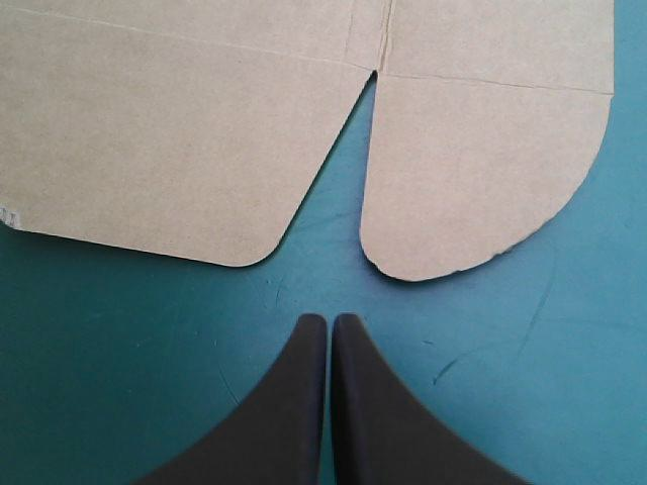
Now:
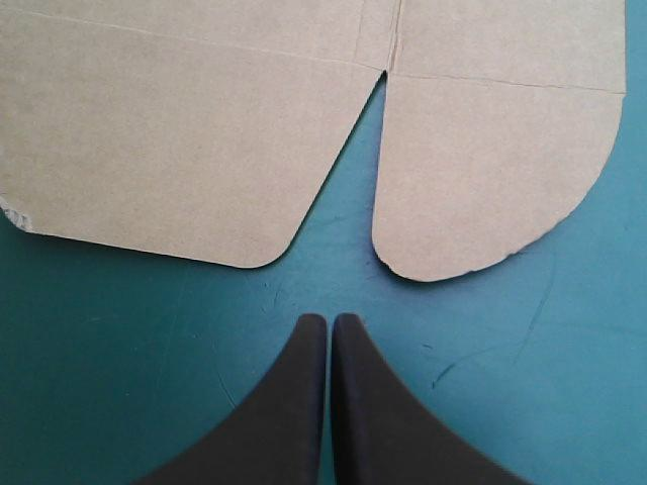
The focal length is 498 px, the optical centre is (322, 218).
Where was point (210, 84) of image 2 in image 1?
[201, 81]
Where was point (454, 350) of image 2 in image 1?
[451, 348]
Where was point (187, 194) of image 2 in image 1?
[177, 192]
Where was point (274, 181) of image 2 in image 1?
[266, 178]
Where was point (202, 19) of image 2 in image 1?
[193, 17]
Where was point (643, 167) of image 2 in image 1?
[642, 160]
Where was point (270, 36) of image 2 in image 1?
[262, 33]
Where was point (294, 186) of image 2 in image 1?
[286, 183]
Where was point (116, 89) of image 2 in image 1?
[106, 87]
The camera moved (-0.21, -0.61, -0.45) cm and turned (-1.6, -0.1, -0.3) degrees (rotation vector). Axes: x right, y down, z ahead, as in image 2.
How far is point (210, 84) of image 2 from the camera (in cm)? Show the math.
In image 1: (201, 81)
Lens distortion: small
Corrected for the turn = (201, 81) rotated by (1.6, 0.1, 0.3) degrees = (202, 65)
Disparity in y = 65 - 84 = -19 px
Pixels from centre = 65 - 218 = -153 px
Depth = (focal length * move down - pixels from centre * move ahead) / disparity = (498 * (-0.61) - (-153) * (-0.45)) / (-19) = (-303.78 - 68.85) / (-19) = -372.63 / (-19) = 19.6 cm
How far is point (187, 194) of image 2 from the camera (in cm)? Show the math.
In image 1: (177, 192)
Lens distortion: small
Corrected for the turn = (177, 192) rotated by (1.6, 0.1, 0.3) degrees = (178, 177)
Disparity in y = 177 - 194 = -17 px
Pixels from centre = 177 - 218 = -41 px
Depth = (focal length * move down - pixels from centre * move ahead) / disparity = (498 * (-0.61) - (-41) * (-0.45)) / (-17) = (-303.78 - 18.45) / (-17) = -322.23 / (-17) = 19.0 cm
